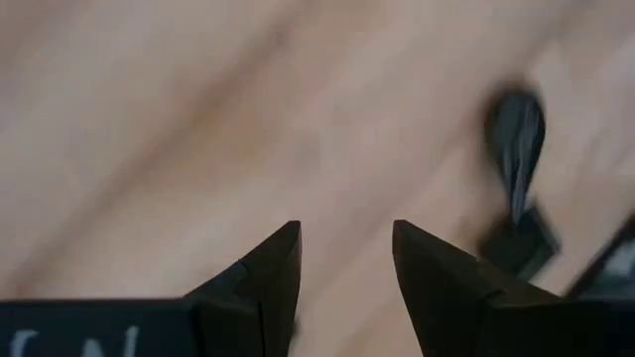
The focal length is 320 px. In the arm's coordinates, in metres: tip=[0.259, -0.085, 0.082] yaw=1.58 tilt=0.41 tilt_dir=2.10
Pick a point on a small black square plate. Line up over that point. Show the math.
Small black square plate: pixel (519, 247)
Going straight down, the gripper lands at: (284, 192)
Offset right in the image ≈ 0.184 m
Offset up in the image ≈ -0.055 m
Image right, in the arm's axes = (cos(yaw), sin(yaw)) = (cos(1.58), sin(1.58)) = (-0.009, 1.000)
Image up, in the arm's axes = (-sin(yaw), cos(yaw)) = (-1.000, -0.009)
Move = offset right × image right + offset up × image up = 0.184 × (-0.009, 1.000) + (-0.055) × (-1.000, -0.009) = (0.053, 0.184) m
Target = tip + move = (0.259, -0.085) + (0.053, 0.184) = (0.312, 0.099) m
Distance to move = √(0.053² + 0.184²) = 0.191 m
Lined up to begin with (within 0.02 m)? 0.191 ≥ 0.02, so no
